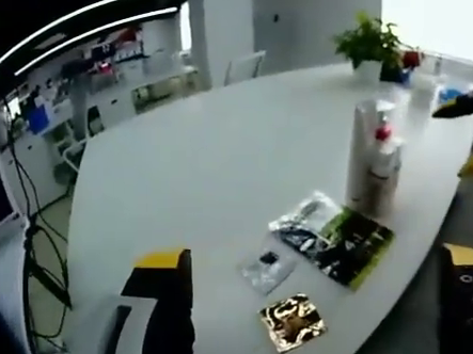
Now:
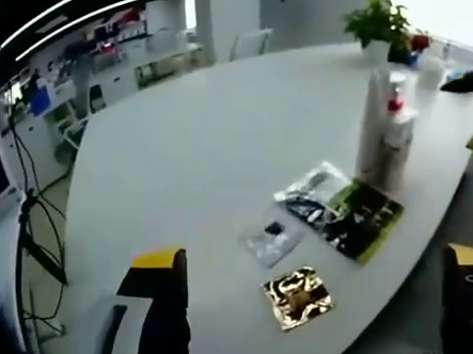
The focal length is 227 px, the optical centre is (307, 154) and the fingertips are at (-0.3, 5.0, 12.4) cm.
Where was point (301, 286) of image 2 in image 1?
[295, 312]
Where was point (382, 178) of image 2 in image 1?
[372, 206]
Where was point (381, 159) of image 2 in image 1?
[370, 189]
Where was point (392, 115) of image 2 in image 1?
[379, 145]
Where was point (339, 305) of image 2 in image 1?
[331, 329]
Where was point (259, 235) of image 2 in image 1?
[255, 264]
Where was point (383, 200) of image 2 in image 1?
[374, 227]
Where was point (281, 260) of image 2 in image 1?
[276, 288]
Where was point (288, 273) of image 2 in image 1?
[283, 300]
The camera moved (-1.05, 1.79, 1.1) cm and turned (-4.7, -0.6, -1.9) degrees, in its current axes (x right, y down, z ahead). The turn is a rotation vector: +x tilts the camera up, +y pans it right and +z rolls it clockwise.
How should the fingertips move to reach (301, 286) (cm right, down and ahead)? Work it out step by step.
In image 1: (295, 312)
Lens distortion: too large to triangulate
Depth by eye: about 21.8 cm
Right of the camera: about -0.6 cm
Down from the camera: about 14.5 cm
Offset = (right, down, depth) - fingertips = (-0.6, 14.5, 21.8) - (-0.3, 5.0, 12.4) = (-0.3, 9.5, 9.4) cm
Between the fingers? no
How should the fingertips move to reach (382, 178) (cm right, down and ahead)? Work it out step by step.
In image 1: (372, 206)
Lens distortion: too large to triangulate
Depth by eye: about 32.4 cm
Right of the camera: about 11.2 cm
Down from the camera: about 3.6 cm
Offset = (right, down, depth) - fingertips = (11.2, 3.6, 32.4) - (-0.3, 5.0, 12.4) = (11.5, -1.4, 20.0) cm
Between the fingers? no
